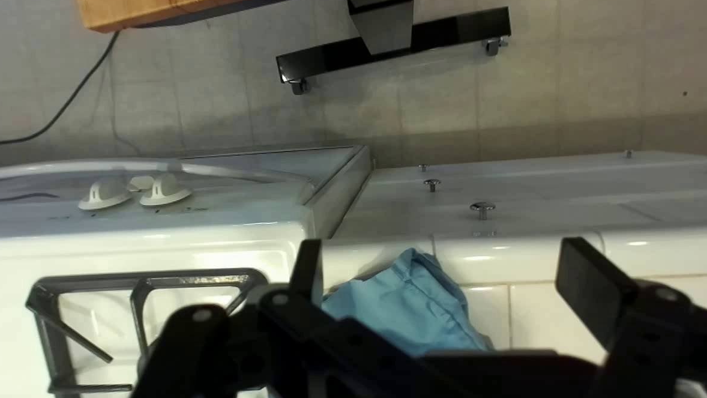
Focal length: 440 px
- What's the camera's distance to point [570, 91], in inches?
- Approx. 54.0 inches.
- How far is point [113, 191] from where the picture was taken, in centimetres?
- Approx. 51.6 centimetres.
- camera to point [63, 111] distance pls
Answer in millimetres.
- Approx. 1572 millimetres.
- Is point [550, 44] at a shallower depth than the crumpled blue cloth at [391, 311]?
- Nope.
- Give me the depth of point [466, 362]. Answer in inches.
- Approx. 3.7 inches.
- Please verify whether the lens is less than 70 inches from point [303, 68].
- Yep.
